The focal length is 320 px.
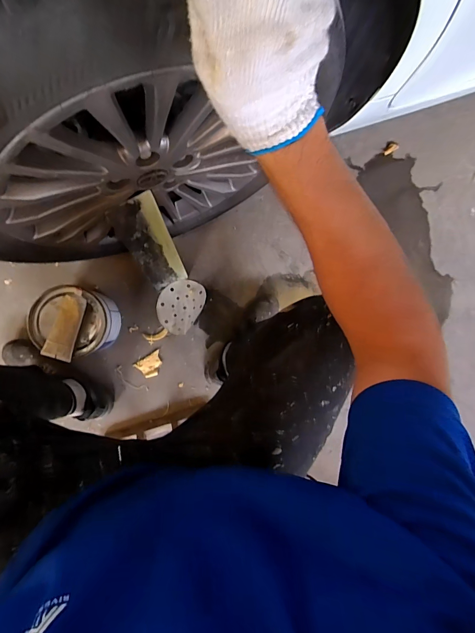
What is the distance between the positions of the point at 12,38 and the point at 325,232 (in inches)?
10.48

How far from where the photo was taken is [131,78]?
0.296 metres

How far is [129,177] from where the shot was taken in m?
0.503

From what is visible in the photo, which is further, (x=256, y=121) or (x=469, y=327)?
(x=469, y=327)

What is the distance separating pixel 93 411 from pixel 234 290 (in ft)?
1.493

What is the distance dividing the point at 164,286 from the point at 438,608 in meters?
0.757

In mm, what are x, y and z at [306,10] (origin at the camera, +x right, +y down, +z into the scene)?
(36, -160, 167)

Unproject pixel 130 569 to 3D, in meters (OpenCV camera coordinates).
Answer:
(-0.078, 0.184, 0.232)

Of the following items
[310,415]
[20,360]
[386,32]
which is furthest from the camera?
[20,360]

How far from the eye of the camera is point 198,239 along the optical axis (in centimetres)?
85.0

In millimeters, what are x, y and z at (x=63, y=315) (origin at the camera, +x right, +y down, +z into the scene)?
(-354, -2, 646)

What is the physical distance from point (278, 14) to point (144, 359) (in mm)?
769

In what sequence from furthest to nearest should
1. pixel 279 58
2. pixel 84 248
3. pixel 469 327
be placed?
pixel 469 327
pixel 84 248
pixel 279 58

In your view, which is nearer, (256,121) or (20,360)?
(256,121)

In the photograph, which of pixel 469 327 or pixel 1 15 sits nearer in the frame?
pixel 1 15

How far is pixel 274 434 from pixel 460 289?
92.2 cm

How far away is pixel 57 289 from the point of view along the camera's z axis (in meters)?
0.671

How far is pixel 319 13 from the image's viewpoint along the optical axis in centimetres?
17.5

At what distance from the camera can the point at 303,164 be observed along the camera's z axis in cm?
23.8

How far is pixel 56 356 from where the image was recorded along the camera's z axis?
0.646 m

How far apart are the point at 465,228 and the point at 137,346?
1082mm

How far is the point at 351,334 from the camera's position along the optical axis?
309 millimetres

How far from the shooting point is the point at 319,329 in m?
0.392
